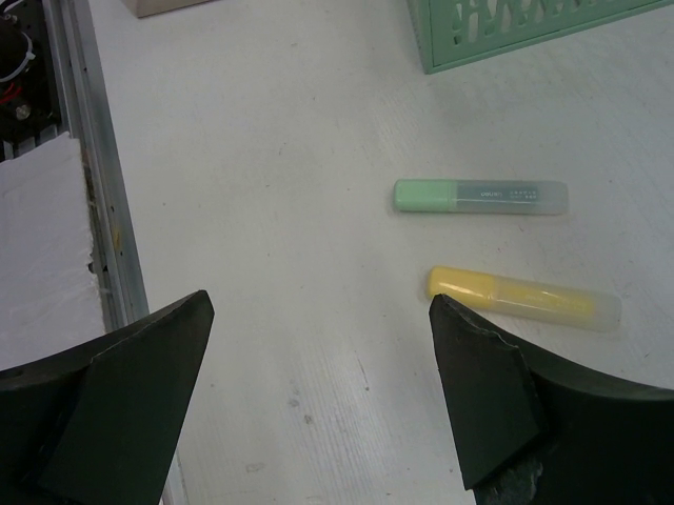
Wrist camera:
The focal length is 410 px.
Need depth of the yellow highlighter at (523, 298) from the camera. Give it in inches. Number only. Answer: 10.4
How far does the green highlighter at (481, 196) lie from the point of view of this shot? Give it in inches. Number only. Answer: 11.3
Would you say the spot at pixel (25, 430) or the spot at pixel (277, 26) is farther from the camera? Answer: spot at pixel (277, 26)
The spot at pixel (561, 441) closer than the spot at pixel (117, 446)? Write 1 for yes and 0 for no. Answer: 1
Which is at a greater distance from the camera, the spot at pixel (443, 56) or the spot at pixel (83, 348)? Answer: spot at pixel (443, 56)
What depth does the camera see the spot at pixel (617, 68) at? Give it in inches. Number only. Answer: 11.9
